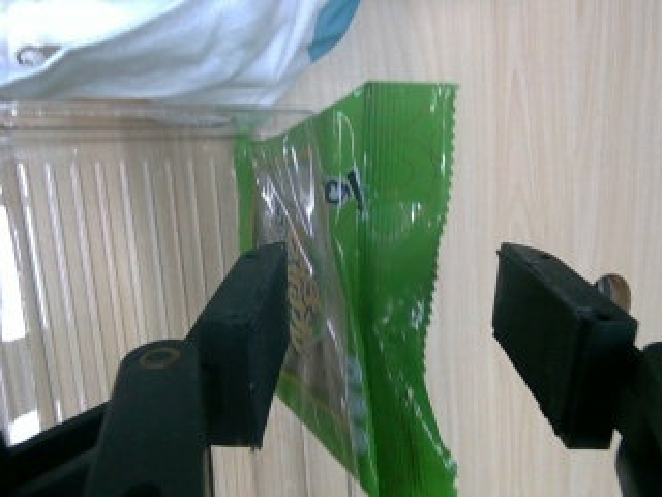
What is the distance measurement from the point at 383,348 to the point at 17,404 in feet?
0.653

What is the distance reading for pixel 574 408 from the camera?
0.073 meters

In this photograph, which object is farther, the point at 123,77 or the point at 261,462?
the point at 261,462

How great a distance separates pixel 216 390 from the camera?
75mm

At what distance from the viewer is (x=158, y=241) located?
22.7 centimetres

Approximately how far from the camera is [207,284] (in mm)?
237

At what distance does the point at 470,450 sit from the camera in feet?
0.993

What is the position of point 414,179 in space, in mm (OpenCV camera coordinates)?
(20, -16, 106)

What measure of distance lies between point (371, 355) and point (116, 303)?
0.529 ft

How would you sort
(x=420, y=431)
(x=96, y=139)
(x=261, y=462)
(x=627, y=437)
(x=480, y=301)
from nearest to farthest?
1. (x=627, y=437)
2. (x=420, y=431)
3. (x=96, y=139)
4. (x=261, y=462)
5. (x=480, y=301)

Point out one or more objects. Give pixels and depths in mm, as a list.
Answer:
- packet [371, 257]: 109 mm

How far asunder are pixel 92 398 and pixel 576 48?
0.356 metres

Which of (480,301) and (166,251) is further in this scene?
(480,301)

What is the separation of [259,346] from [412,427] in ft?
0.166

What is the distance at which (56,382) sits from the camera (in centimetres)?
22.1

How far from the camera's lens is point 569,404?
0.242 feet

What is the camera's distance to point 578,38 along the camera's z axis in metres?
0.290

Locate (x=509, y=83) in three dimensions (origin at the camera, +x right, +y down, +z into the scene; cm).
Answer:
(11.3, -10.4, 27.8)
